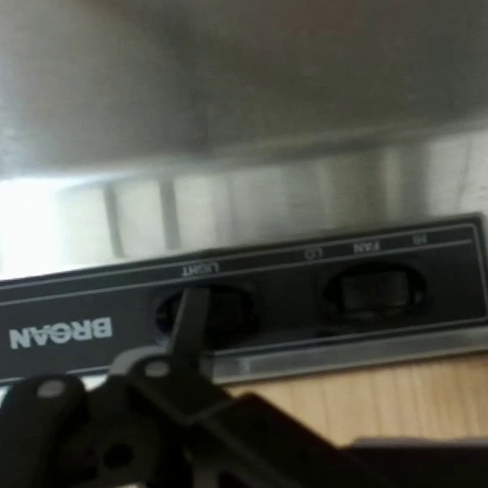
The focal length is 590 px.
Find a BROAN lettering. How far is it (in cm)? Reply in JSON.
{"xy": [85, 329], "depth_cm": 16.6}
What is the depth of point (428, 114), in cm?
15.8
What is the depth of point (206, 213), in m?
0.165
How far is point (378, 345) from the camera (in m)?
0.162
